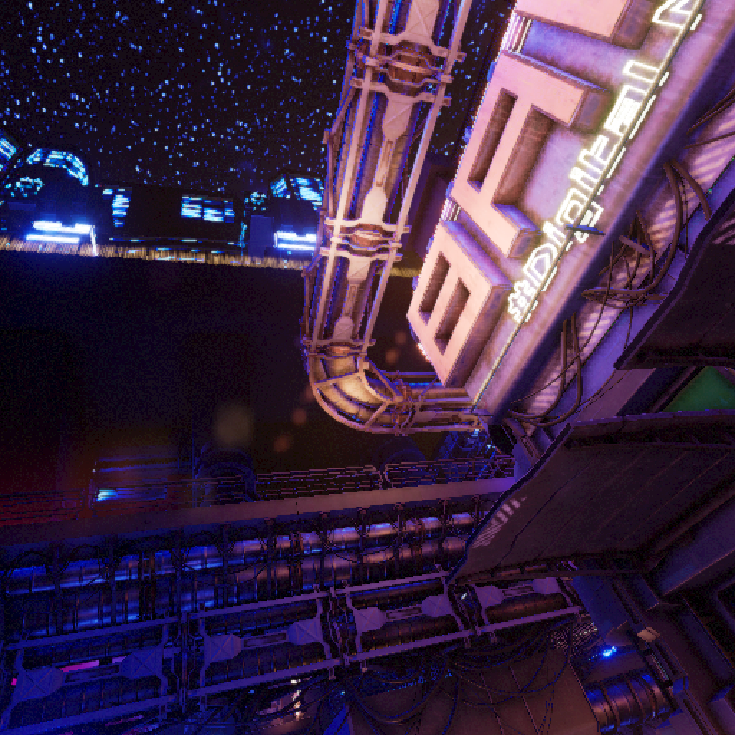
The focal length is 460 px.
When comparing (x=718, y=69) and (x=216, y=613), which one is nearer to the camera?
(x=718, y=69)

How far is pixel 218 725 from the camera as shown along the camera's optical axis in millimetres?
13400

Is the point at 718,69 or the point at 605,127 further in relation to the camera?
the point at 605,127

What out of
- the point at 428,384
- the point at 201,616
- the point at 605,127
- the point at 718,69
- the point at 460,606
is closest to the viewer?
the point at 718,69

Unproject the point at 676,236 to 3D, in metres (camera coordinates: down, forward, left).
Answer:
(-2.18, 7.79, -5.14)

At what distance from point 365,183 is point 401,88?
2.88 meters

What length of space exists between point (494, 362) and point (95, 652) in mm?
14807

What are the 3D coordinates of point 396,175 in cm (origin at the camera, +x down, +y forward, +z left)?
(-616, 1487, -93)

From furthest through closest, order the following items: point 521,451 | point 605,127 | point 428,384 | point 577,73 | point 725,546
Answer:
point 428,384 → point 521,451 → point 577,73 → point 605,127 → point 725,546

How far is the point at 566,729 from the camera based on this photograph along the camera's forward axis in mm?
18137

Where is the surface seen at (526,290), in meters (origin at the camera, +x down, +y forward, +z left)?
(-1.75, 10.61, -3.62)

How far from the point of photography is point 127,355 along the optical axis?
68274 mm

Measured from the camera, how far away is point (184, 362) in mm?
71992

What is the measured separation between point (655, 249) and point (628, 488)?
177 inches

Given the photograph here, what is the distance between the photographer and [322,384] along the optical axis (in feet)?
64.7

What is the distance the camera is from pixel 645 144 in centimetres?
789

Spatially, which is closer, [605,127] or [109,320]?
[605,127]

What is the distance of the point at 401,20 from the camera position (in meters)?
12.3

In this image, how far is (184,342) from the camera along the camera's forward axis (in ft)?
228

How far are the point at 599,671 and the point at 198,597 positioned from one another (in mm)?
18987

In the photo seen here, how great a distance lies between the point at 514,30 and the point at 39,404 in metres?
69.7

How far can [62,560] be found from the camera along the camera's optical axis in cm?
1475

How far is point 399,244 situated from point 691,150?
29.9 feet
